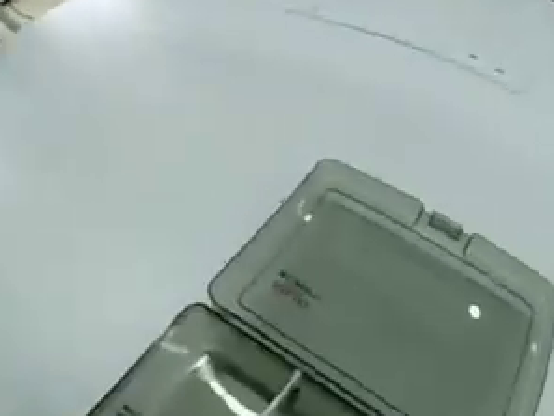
Pixel (129,21): how much farther than pixel (364,360)?
[A] 32 cm [B] 69 cm [C] 47 cm [D] 21 cm
A
depth from camera for pixel (446,122)
[A] 31 cm [B] 58 cm
A
Looking at this photo, what's the depth of pixel (383,360)?
[A] 10 cm [B] 42 cm [C] 26 cm [D] 16 cm
D
Calculate the distance from pixel (0,86) to pixel (383,360).
[A] 27 cm [B] 52 cm [C] 97 cm
B
Pixel (0,86) nearer to the lens than pixel (176,221)?
[A] No [B] Yes
A
What's the distance from my viewpoint to pixel (416,362)?
[A] 34 cm [B] 16 cm
B
